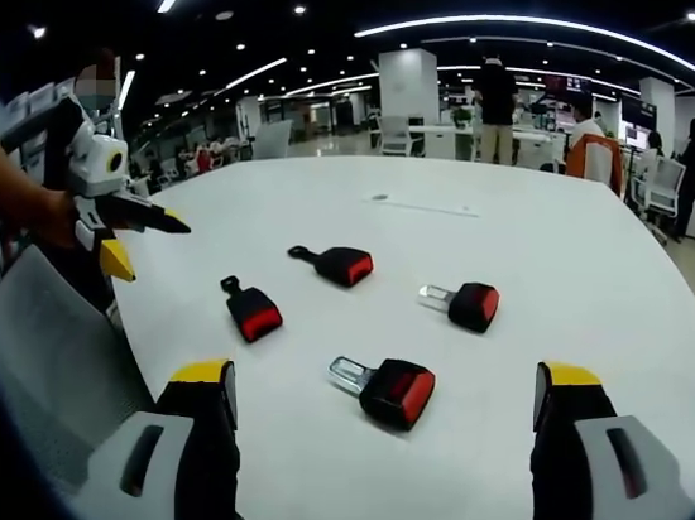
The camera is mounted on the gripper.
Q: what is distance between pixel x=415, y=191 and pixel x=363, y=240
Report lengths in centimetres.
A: 30.8 cm
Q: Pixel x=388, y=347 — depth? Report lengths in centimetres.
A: 25.4 cm
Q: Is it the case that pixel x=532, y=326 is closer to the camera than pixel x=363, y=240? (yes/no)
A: yes
